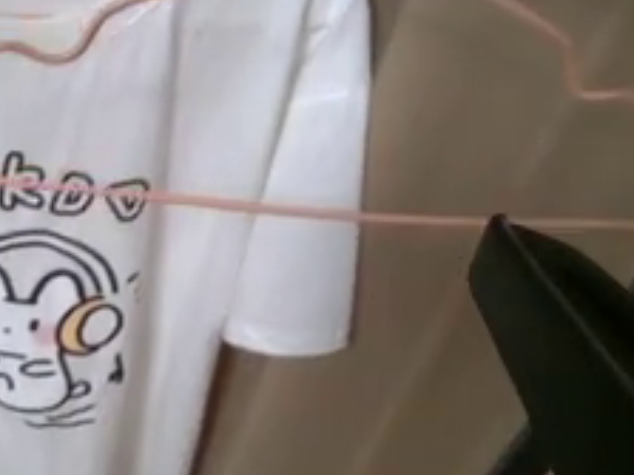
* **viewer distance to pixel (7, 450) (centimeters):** 75.7
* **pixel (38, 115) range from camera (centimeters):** 57.8
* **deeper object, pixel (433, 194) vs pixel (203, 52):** pixel (433, 194)
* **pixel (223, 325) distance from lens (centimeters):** 72.4
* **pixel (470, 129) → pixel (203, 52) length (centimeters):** 19.1
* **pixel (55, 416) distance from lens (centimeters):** 72.8
